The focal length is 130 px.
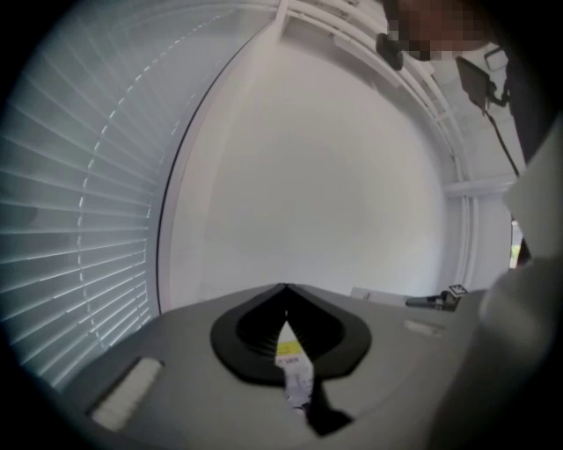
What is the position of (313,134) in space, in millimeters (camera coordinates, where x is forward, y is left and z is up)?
(546, -151, 423)

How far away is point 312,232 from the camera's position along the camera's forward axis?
553mm

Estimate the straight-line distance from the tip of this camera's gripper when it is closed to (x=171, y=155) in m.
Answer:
0.30

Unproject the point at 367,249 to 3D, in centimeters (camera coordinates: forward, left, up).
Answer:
(62.0, -45.0, -13.4)

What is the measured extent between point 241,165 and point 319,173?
1.096ft

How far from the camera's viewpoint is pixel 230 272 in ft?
1.62

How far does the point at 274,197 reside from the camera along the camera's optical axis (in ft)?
1.71

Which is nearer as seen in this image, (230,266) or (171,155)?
(171,155)

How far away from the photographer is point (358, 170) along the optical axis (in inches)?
23.56

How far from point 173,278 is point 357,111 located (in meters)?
1.18

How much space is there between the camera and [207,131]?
0.973 ft

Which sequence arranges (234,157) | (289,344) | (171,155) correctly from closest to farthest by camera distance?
(171,155), (289,344), (234,157)

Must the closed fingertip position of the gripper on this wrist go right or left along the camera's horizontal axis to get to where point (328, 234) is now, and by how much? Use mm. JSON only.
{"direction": "right", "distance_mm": 200}

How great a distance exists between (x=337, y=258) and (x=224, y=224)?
0.51 metres

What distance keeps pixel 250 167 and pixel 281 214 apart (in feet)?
0.74

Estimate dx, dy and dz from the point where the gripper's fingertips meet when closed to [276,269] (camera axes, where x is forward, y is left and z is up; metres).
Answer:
(0.418, 0.028, -0.135)

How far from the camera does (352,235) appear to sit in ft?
1.95

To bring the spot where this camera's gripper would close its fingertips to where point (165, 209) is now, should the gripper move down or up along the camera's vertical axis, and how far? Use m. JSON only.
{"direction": "up", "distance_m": 0.080}

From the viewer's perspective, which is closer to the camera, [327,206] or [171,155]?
[171,155]

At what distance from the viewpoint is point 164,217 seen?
0.20 meters

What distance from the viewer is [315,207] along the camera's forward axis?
553 millimetres

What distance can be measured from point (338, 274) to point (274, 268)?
314 millimetres

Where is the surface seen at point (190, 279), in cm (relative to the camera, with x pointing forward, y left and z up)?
(37.1, 30.2, -18.7)

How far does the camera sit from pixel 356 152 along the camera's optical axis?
1.960 ft

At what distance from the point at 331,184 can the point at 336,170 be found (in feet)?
0.25

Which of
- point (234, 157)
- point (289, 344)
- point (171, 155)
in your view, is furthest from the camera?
point (234, 157)

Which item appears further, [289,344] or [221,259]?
[221,259]
